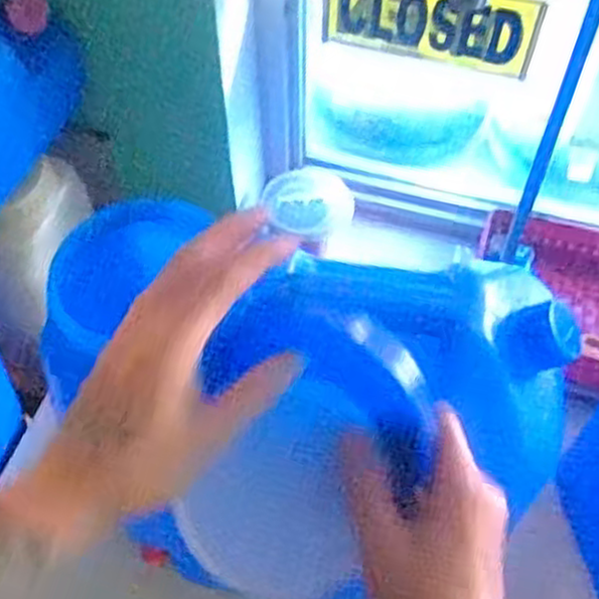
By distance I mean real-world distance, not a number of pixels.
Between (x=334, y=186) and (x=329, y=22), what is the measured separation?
0.616 feet

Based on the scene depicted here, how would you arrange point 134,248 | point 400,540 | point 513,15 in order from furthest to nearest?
point 513,15 → point 134,248 → point 400,540

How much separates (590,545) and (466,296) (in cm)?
39.5

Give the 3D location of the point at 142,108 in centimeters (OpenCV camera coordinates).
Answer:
(-17.0, -20.7, 84.4)

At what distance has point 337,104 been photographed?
0.987 m

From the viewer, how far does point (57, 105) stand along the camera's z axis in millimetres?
782

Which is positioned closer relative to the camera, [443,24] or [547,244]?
[443,24]

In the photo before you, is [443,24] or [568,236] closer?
[443,24]

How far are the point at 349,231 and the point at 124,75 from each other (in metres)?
0.305

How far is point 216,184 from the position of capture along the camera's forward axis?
88.4cm

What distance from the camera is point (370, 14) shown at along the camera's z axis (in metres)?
0.830

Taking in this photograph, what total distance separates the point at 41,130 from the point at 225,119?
7.52 inches

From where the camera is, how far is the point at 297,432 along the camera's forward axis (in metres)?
0.379

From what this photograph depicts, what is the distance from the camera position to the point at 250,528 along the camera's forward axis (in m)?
0.381

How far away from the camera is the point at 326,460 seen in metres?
0.382

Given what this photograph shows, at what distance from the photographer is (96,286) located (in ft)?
1.616

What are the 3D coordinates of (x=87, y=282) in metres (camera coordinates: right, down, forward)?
(-0.135, -0.011, 0.489)

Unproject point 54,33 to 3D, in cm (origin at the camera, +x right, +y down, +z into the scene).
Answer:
(-23.7, -25.7, 75.6)

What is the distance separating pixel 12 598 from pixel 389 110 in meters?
0.803

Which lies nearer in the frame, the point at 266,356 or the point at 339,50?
the point at 266,356

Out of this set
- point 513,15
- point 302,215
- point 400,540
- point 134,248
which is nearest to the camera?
point 400,540

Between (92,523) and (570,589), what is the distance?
653mm

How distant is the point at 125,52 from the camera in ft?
2.682
